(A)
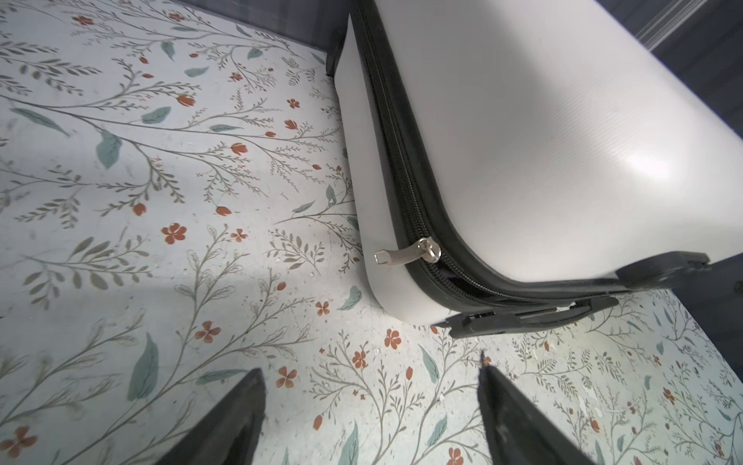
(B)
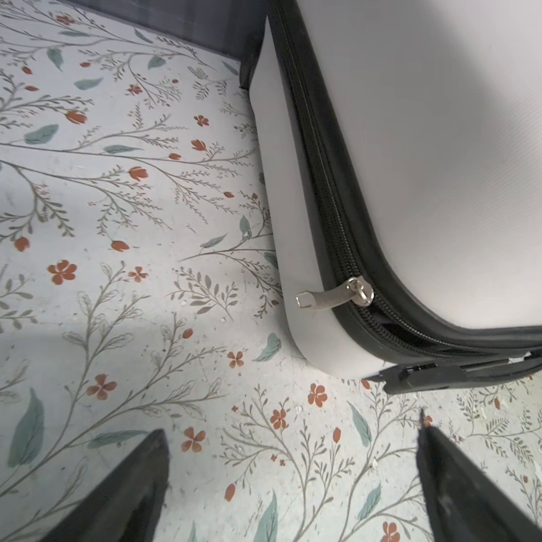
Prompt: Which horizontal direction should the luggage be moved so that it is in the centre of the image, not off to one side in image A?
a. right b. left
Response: b

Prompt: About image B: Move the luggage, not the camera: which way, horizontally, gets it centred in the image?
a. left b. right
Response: a

